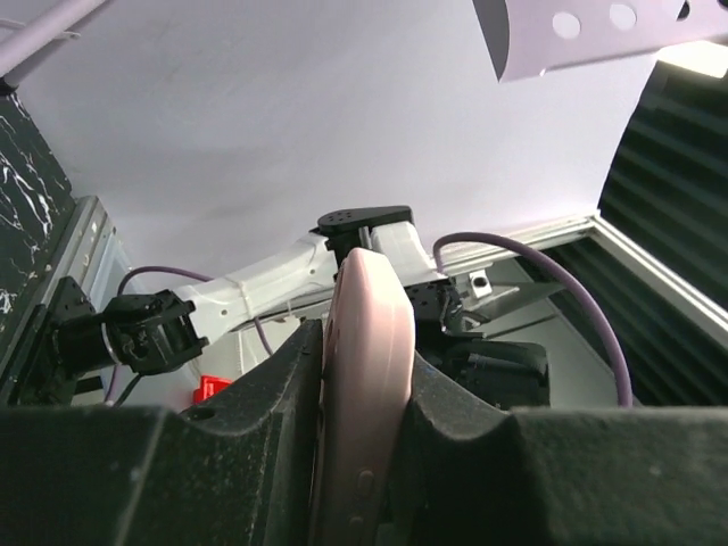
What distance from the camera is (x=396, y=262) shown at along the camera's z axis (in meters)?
0.463

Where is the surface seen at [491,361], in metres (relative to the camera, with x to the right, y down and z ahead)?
(0.091, 0.056, 0.296)

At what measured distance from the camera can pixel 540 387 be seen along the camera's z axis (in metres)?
0.274

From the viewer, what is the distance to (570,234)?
3.152 ft

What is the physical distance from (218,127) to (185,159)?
0.074m

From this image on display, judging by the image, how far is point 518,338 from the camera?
3.256 meters

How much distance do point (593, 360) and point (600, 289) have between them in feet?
1.649

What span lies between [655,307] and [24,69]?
286.9 cm

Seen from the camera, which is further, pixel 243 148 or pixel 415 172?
pixel 415 172

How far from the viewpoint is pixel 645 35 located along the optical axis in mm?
300

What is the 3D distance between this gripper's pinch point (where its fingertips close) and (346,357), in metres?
0.060

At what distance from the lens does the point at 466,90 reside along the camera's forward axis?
0.703m

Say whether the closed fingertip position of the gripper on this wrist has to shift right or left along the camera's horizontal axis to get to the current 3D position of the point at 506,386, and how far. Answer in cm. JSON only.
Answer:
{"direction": "right", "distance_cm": 9.7}

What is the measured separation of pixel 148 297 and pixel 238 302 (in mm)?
96

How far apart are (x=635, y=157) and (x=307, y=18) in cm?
237.3

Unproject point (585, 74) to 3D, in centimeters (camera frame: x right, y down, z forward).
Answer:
(38.2, -33.7, 73.3)

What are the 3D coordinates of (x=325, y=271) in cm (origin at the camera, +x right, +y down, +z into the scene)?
(-3.7, -0.7, 56.0)

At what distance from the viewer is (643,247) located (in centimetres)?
243.5

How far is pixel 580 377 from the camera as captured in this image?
2.913m

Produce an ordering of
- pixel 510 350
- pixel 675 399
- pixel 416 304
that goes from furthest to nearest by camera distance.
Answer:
pixel 675 399, pixel 416 304, pixel 510 350

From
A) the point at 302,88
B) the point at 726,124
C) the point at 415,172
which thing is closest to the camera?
the point at 302,88

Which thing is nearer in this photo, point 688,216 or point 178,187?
point 178,187

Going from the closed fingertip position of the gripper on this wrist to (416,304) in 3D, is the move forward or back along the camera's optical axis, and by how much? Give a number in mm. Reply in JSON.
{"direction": "forward", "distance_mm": 206}

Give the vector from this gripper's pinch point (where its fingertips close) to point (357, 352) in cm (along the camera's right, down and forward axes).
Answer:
(0.2, -0.3, -6.2)

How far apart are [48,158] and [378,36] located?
0.473m

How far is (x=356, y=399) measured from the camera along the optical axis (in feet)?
0.285
